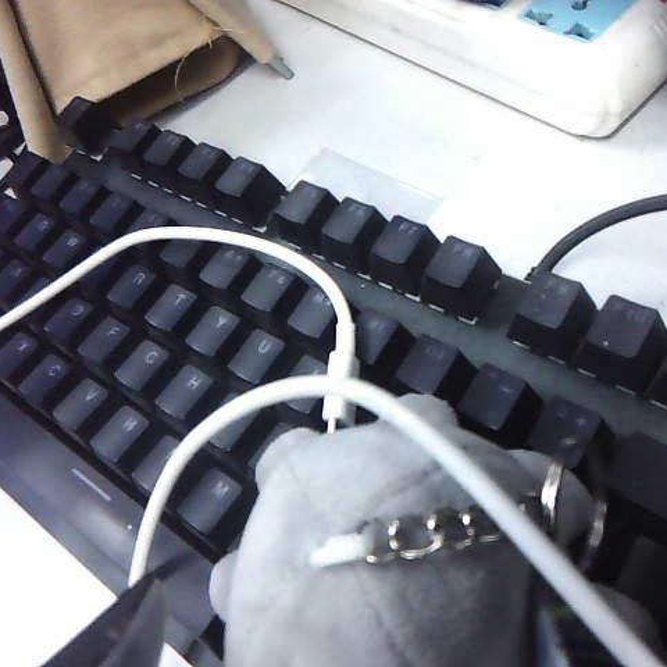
[request] Looking at this wrist-camera photo, should the end effector go up or down to be pointed right at the power strip at (575, 63)?
[reply] Up
[request] Please estimate how far the power strip at (575, 63) lies ahead of the gripper tips along its pointing axis.
[reply] 182 mm
[request] Which way is the power strip at (575, 63) from the fingertips, left or right, and how far?
[reply] 65 mm right
